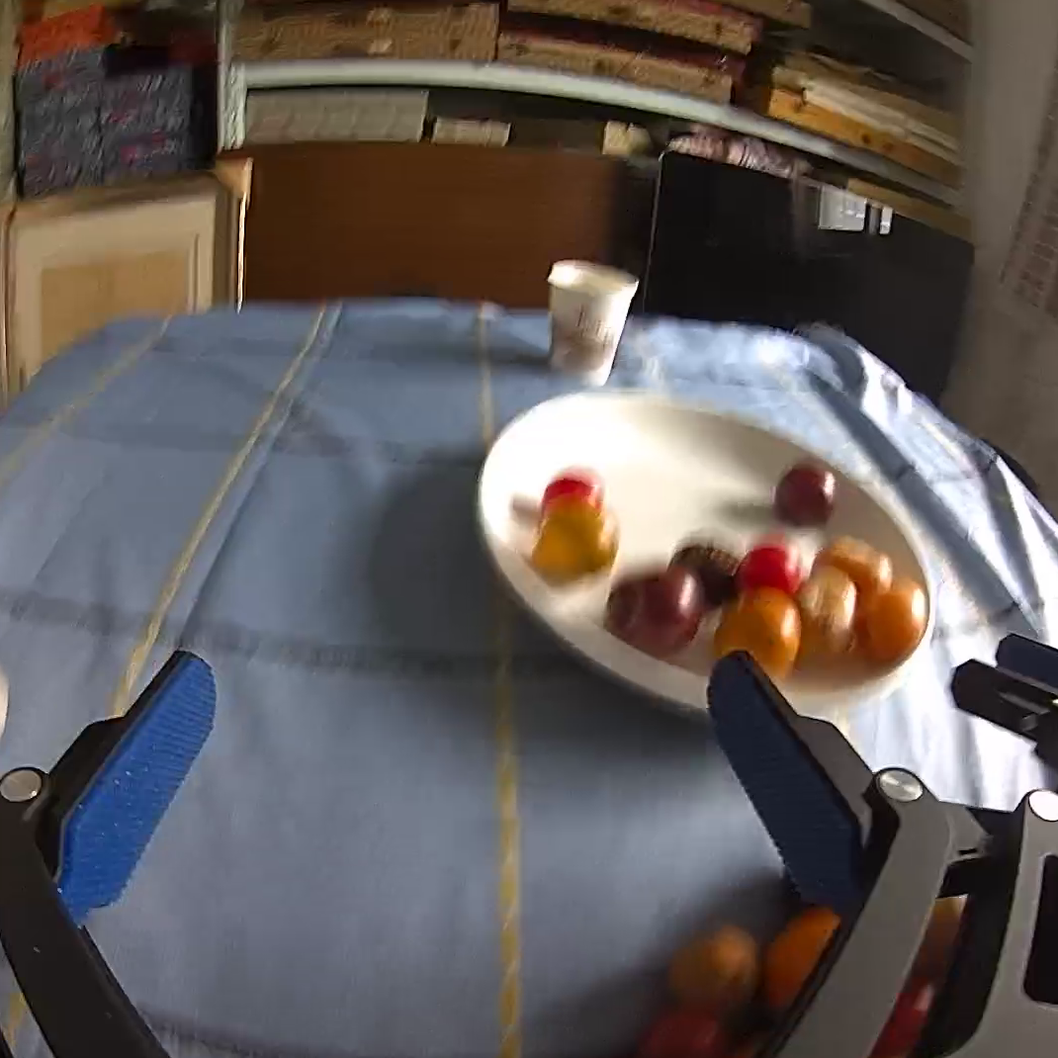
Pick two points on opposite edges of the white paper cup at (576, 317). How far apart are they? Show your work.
Real size ≈ 6.2 cm
Opposite edges: (550, 309), (622, 331)
Apparent size = √((622 − 550)² + (331 − 309)²) = 75 px
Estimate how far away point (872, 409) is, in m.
0.492
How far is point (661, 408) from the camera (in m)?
0.391
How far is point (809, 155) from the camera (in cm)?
118.6
